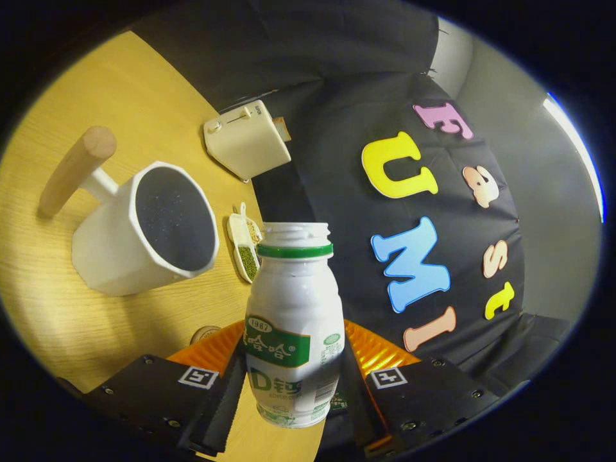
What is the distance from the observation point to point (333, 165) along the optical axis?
0.722 metres

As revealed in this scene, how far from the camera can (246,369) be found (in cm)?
10.0

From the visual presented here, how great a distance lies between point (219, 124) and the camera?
398 millimetres

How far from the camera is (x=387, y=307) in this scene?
2.227ft

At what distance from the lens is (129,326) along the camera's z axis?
0.102 m

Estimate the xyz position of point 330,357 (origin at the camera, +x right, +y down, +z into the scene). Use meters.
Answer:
(0.013, 0.078, 0.094)

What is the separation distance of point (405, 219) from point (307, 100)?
681 mm

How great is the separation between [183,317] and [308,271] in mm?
165

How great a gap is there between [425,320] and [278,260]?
0.827 m

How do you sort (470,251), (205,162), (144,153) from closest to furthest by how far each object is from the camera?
(144,153)
(205,162)
(470,251)

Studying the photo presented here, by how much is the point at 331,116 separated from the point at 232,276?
769 mm

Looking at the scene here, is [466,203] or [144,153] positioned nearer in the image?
[144,153]

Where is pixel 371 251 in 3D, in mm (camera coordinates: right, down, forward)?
(217, 78, 696)

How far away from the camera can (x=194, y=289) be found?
213 mm

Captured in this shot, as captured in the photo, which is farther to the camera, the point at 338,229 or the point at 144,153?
the point at 338,229

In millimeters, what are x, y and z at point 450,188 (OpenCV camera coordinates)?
(557, -195, 669)

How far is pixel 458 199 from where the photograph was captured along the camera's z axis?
2.178 ft

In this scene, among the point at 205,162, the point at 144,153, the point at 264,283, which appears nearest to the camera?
the point at 264,283

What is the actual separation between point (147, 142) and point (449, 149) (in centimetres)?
97.5

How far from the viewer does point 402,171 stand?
2.279 feet

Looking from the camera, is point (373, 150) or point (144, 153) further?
point (373, 150)

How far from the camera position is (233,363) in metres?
0.081

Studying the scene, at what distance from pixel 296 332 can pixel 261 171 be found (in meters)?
0.531
